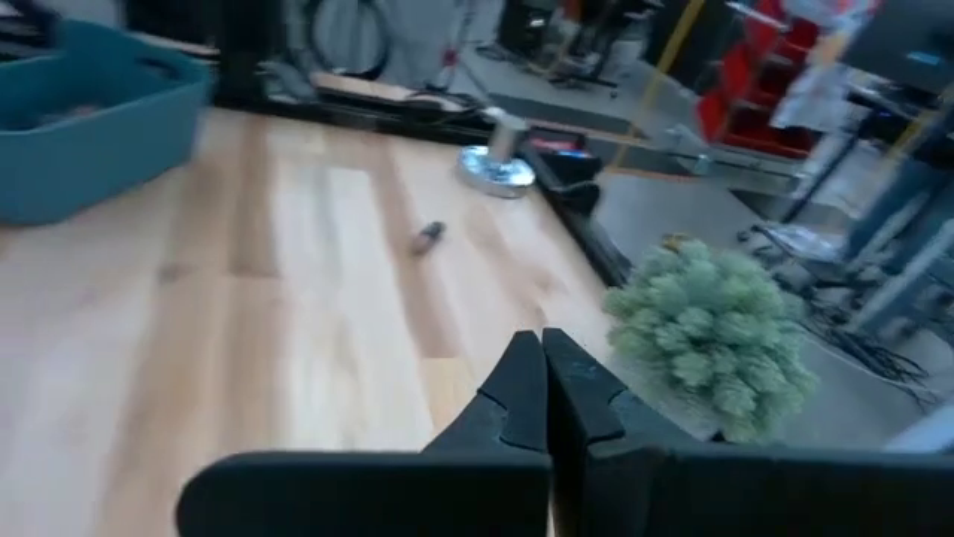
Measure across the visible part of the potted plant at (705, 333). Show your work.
True span ≈ 13.3 cm
Edge pixels: (640, 266), (785, 416)
Span in pixels = √((785 - 640)² + (416 - 266)²) = 209 px
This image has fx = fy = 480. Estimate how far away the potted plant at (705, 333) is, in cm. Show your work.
Depth = focal length · true span / span in pixels = 480 · 13.3 / 209 = 30.5 cm
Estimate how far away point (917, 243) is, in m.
2.593
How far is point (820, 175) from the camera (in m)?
2.946
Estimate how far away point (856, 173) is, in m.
3.224
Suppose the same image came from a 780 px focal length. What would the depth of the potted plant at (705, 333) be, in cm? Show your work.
Depth = focal length · true span / span in pixels = 780 · 13.3 / 209 = 49.6 cm
